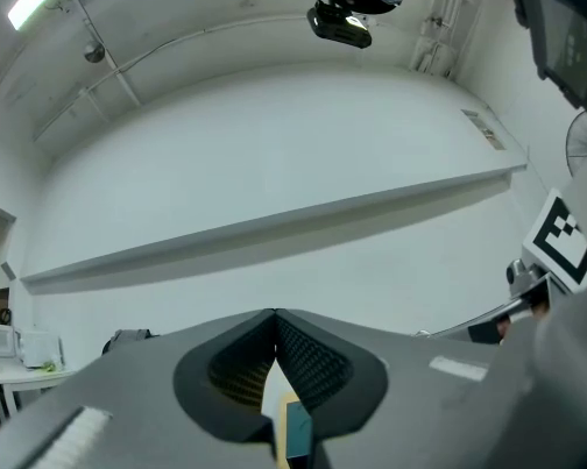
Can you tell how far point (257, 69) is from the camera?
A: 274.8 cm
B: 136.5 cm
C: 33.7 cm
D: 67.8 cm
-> B: 136.5 cm
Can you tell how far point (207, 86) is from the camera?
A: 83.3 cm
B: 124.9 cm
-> B: 124.9 cm
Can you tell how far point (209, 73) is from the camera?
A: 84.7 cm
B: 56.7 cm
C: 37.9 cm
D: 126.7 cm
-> D: 126.7 cm
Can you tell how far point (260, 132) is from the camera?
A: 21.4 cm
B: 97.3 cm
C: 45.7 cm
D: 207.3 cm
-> B: 97.3 cm
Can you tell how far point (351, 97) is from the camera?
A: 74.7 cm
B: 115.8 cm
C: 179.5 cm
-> B: 115.8 cm
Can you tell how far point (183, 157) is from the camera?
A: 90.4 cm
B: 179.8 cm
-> A: 90.4 cm
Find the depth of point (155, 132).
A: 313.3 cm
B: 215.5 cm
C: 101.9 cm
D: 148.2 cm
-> C: 101.9 cm
